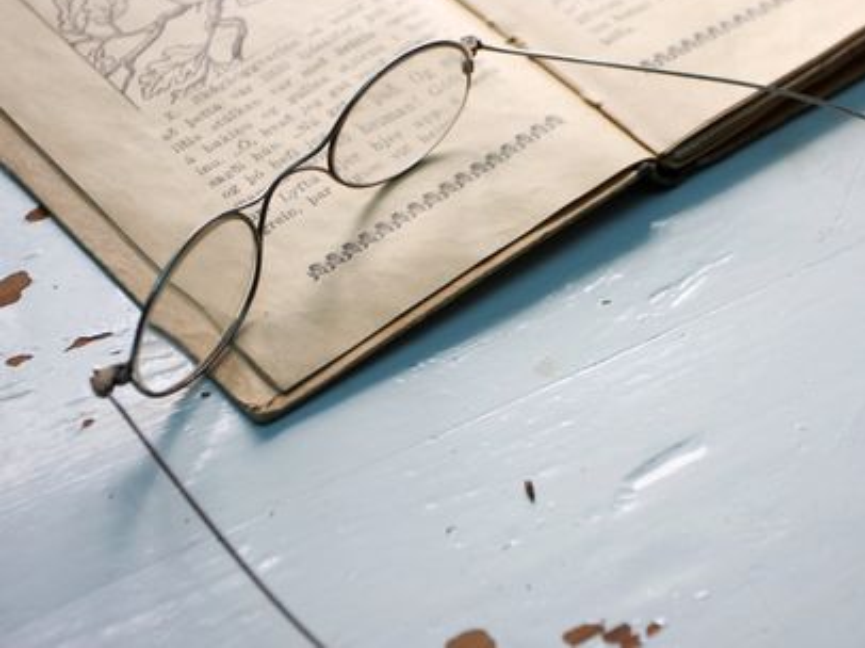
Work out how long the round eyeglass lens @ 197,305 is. 3.7 centimeters
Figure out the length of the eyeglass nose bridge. 2.0 centimeters
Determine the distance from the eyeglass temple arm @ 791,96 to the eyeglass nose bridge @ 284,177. 10.3 centimeters
